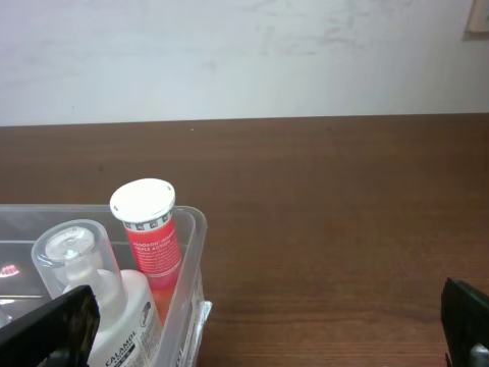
To be level with the red tube @ (150, 240), the gripper must still advance 0.08 meters.
The Euclidean distance from the gripper fingertips to the white bottle @ (101, 296) is 0.04 meters.
The lateral correction needed for the red tube @ (150, 240) is to the left.
